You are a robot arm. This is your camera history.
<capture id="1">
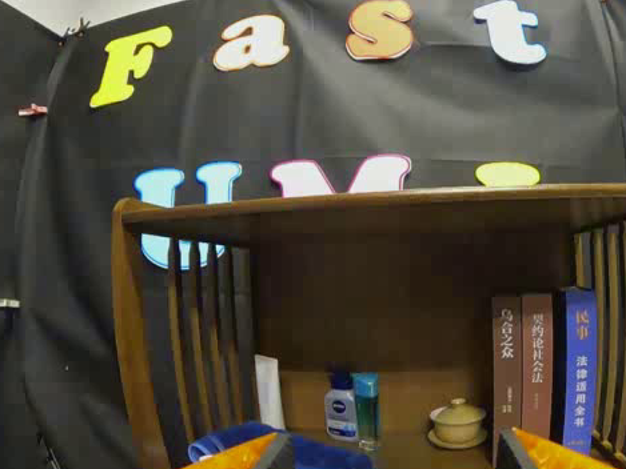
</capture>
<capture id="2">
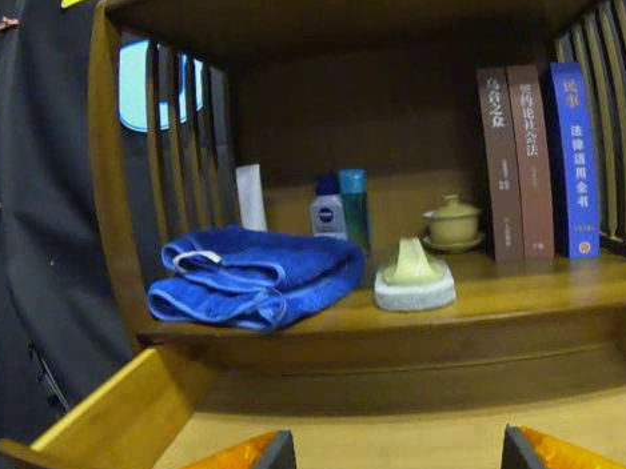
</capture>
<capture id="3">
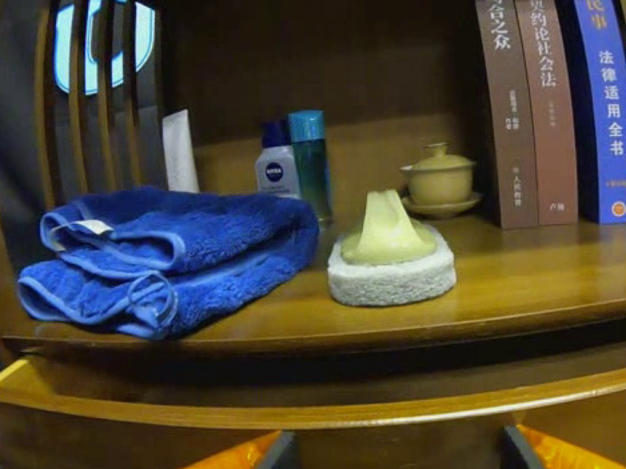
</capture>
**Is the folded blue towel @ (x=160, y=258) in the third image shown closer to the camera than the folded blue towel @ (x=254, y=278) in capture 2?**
yes

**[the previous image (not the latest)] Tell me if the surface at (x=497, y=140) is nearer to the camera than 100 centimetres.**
yes

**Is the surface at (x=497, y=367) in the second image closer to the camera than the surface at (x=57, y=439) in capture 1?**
yes

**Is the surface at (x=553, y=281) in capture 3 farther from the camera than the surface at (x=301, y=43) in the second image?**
no

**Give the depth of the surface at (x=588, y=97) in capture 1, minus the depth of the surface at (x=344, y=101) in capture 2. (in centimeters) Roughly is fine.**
30 centimetres

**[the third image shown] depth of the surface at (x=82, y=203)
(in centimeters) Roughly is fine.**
31 centimetres

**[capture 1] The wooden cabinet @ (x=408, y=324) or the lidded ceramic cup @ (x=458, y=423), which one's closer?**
the lidded ceramic cup

